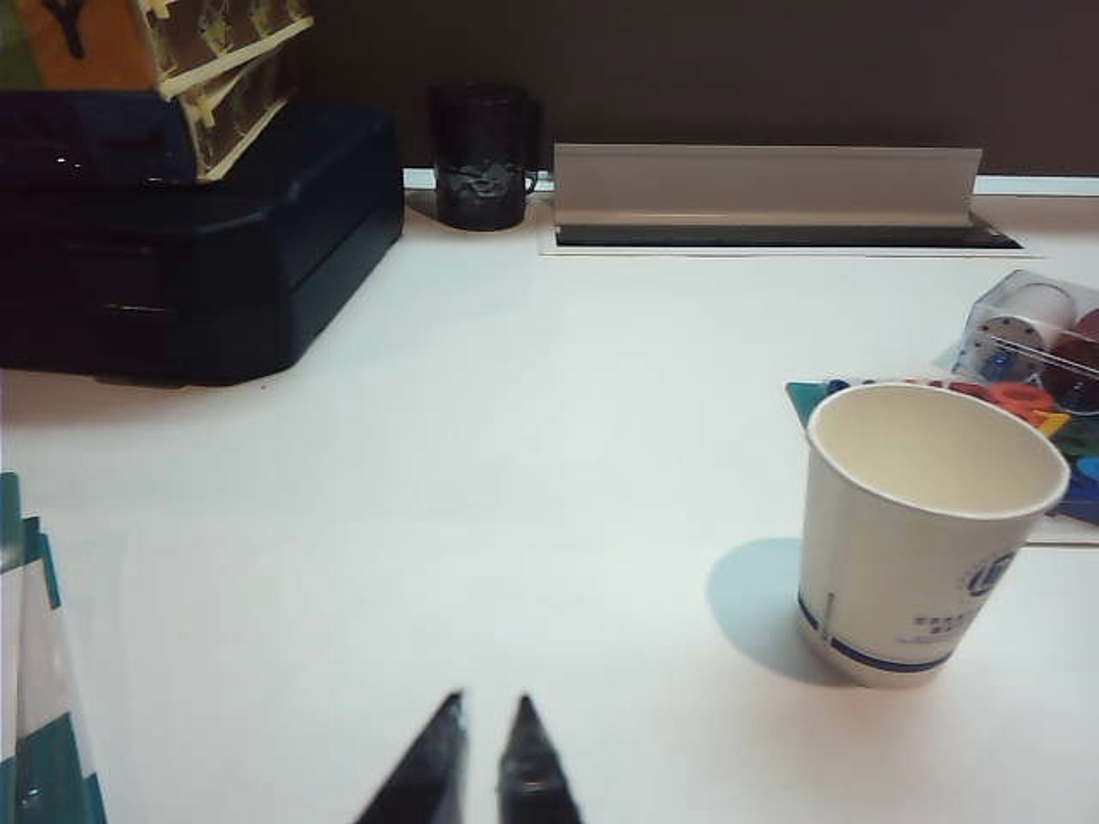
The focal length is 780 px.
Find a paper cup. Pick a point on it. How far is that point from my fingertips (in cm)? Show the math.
Where the fingertips would meet: pixel (488, 726), depth ≈ 9.5 cm
Paper cup: pixel (933, 481), depth ≈ 28.0 cm
Ahead = object depth − fingertip depth = 28.0 − 9.5 = 18.5 cm
Right of the fingertips ≈ 14.1 cm
Down from the fingertips ≈ -1.4 cm
Total distance = √(ahead² + right² + down²) = √(18.5² + 14.1² + (-1.4)²) = 23.3 cm
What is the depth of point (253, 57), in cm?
47.7
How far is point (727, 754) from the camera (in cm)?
24.7
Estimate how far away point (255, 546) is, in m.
0.32
